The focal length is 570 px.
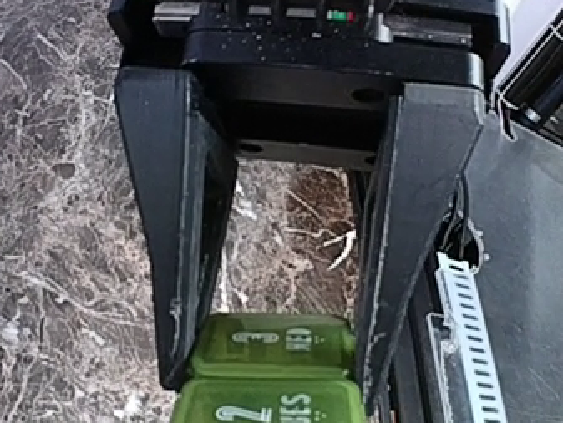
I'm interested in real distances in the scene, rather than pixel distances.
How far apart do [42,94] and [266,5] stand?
350 millimetres

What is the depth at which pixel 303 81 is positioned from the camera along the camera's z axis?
0.430 ft

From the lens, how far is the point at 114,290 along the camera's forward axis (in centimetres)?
34.5

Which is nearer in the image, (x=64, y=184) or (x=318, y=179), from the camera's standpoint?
(x=64, y=184)

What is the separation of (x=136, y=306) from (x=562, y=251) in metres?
0.517

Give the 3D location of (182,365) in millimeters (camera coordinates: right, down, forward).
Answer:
(-24, 38, 136)

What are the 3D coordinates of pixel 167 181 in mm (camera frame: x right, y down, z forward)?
(-26, -7, 130)

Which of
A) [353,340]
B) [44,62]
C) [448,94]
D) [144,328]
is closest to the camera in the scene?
[448,94]

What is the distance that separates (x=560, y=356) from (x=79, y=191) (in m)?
0.459

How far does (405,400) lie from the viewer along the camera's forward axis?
1.282ft

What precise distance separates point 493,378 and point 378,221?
0.378 meters

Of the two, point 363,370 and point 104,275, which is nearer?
point 363,370

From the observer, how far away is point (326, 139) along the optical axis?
170 mm

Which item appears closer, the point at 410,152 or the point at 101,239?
the point at 410,152

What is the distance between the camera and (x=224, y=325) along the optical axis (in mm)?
150

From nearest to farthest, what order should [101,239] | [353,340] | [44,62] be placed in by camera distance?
[353,340], [101,239], [44,62]

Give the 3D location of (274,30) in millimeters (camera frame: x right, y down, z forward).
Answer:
(-1, -41, 128)

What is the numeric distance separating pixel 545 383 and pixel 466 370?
0.102m

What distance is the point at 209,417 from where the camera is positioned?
114 mm

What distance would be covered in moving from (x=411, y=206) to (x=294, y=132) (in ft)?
0.184

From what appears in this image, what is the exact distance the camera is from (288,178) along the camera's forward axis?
48.8cm

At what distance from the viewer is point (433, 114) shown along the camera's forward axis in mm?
122

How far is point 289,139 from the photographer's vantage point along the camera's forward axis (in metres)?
0.171
